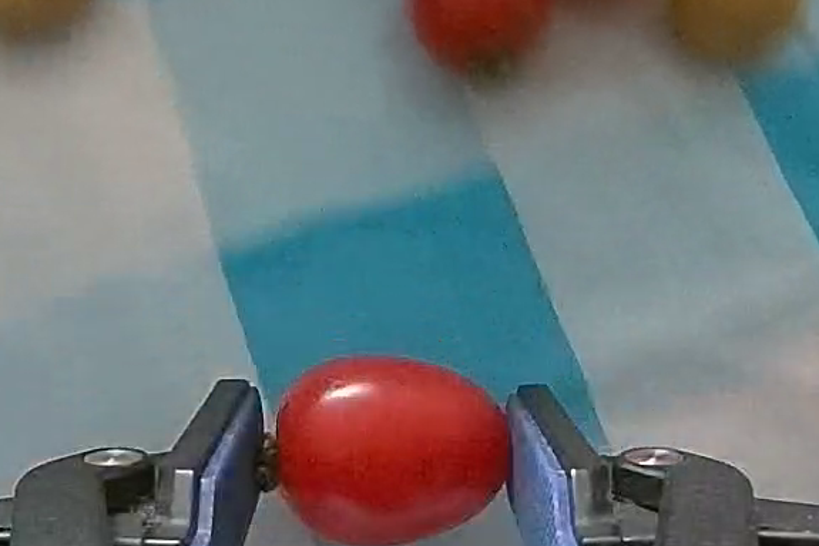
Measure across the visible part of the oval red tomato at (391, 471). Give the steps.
Real size ≈ 2.6 cm
Opposite edges: (391, 358), (391, 545)
Size in pixels = 545 − 358 = 187 px
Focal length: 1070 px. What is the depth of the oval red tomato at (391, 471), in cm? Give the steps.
Distance = focal length × real size / size in pixels = 1070 × 2.6 / 187 = 14.9 cm
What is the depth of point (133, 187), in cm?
19.8
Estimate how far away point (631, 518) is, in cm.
10.5
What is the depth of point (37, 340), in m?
0.186
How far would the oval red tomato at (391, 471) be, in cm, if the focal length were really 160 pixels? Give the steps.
Distance = focal length × real size / size in pixels = 160 × 2.6 / 187 = 2.2 cm
